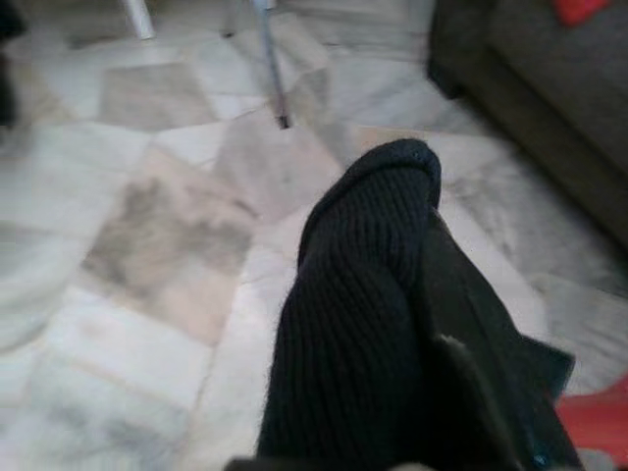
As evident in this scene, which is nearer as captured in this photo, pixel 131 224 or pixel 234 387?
pixel 234 387

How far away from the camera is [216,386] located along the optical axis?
2.203 feet

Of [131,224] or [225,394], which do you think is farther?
[131,224]

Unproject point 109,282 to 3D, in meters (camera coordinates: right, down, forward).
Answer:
(-0.390, 0.097, 0.754)

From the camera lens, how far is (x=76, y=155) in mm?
868

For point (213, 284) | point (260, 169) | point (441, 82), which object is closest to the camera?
point (213, 284)

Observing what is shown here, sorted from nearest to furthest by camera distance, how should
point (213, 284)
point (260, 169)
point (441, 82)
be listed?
point (213, 284) < point (260, 169) < point (441, 82)

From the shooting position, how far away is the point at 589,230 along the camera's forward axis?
927 millimetres

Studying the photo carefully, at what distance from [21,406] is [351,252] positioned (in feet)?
2.612

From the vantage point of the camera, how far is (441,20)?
3.104 ft

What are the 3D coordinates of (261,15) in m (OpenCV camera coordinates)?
(-0.112, -0.450, 0.830)

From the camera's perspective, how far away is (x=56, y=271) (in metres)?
0.763

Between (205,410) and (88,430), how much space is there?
0.593 feet

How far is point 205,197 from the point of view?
849 millimetres

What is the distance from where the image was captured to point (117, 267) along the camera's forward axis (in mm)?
769

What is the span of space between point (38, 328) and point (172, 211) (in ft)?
1.028

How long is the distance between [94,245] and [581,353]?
99.4 cm

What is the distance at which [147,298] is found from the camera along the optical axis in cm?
74.0

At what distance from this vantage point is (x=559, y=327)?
0.812 m

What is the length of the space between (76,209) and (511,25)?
977mm

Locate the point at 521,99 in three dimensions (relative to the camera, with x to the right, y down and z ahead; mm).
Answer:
(449, -285, 866)

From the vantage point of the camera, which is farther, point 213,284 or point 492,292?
point 213,284

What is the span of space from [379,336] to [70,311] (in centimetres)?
81.8
